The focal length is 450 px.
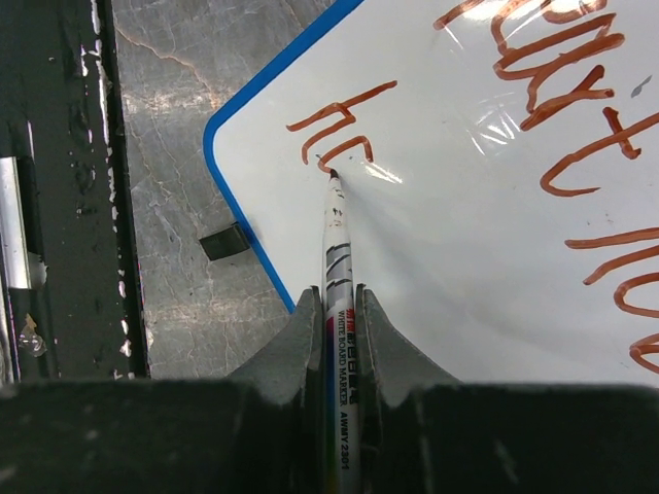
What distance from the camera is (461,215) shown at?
15.9 cm

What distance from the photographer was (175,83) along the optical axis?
0.787 feet

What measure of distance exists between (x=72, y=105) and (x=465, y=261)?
0.706 feet

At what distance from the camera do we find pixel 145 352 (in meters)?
0.251

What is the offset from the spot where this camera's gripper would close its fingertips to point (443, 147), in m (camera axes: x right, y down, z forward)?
(0.035, -0.052, 0.004)

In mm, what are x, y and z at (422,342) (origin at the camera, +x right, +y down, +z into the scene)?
(41, 41, 191)

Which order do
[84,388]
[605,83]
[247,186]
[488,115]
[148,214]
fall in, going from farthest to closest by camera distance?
1. [148,214]
2. [247,186]
3. [488,115]
4. [605,83]
5. [84,388]

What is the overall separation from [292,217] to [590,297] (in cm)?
12.3

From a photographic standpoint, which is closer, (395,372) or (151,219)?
(395,372)

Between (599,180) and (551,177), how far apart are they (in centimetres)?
1.4

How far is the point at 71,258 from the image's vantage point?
245 millimetres

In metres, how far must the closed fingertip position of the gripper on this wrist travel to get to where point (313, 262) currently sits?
0.060

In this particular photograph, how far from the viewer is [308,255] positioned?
208 mm

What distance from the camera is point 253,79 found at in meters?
0.185

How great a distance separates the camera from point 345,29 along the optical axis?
0.154 meters

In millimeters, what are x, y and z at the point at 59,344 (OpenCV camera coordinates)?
(-148, 53, 248)

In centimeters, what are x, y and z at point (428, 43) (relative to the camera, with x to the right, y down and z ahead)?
(3.2, -6.5, 14.2)

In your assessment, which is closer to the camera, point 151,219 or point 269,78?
point 269,78

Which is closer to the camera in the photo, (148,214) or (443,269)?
(443,269)

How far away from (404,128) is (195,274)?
0.482 ft

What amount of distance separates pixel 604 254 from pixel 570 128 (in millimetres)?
42

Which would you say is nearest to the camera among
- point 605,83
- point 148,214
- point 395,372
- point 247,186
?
point 395,372

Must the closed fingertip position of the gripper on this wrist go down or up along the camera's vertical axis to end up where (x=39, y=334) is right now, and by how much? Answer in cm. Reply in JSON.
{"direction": "down", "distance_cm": 3.1}

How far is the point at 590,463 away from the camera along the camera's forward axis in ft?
0.096

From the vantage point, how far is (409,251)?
0.178 meters

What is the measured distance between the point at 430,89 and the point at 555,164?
47mm

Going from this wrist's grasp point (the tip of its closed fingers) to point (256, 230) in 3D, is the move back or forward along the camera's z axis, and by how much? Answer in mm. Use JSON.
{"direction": "forward", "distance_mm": 72}
